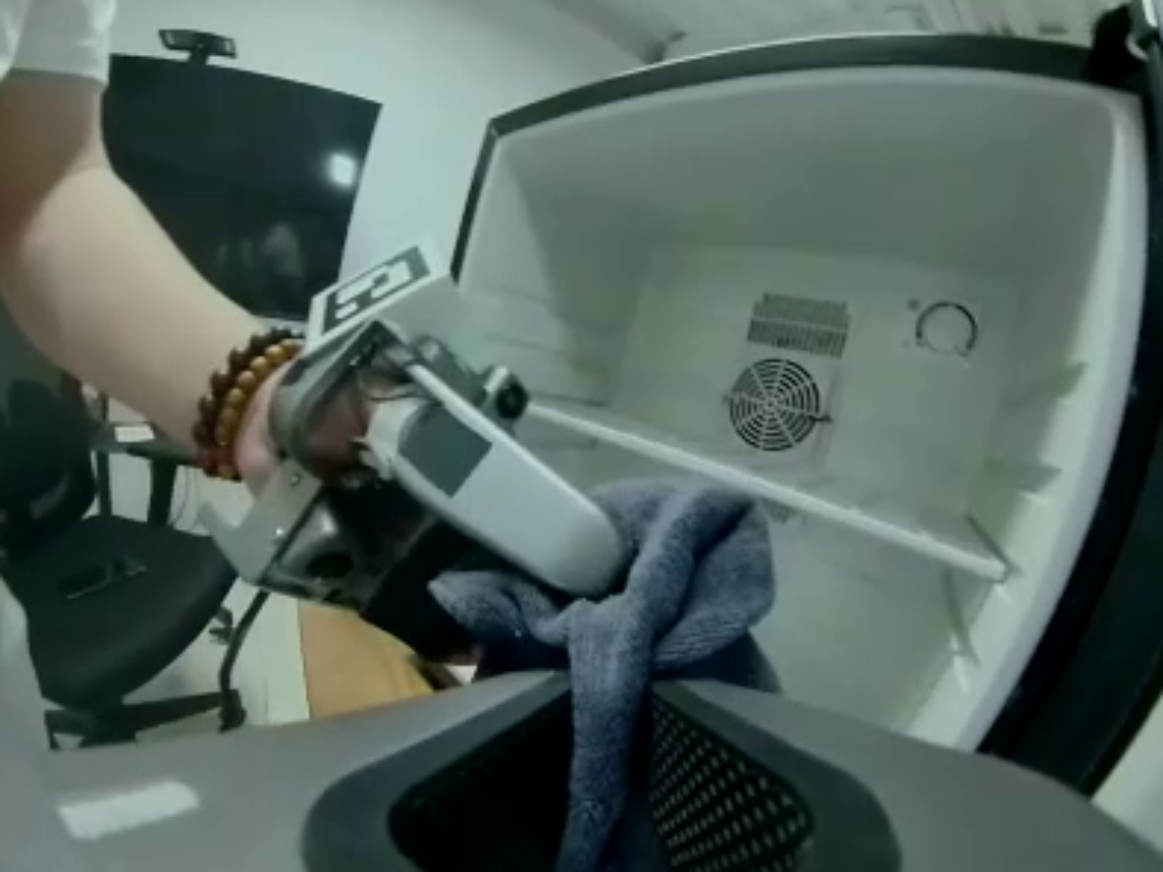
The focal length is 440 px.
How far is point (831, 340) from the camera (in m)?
0.350
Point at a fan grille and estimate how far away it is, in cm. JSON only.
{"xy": [775, 405], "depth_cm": 37.1}
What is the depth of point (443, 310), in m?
0.164
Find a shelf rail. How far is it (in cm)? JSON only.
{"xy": [799, 496], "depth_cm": 20.8}
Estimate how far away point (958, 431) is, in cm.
28.9
